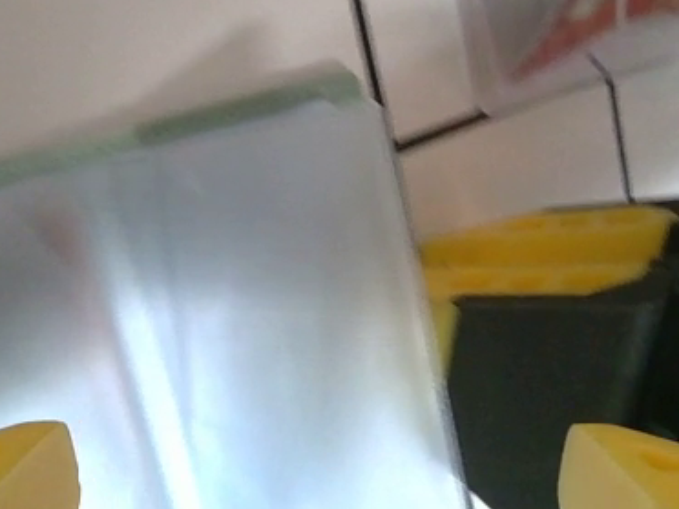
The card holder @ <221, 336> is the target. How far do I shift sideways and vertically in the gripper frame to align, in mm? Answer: 20 millimetres to the left and 23 millimetres down.
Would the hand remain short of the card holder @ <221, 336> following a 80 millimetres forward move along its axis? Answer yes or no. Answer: No
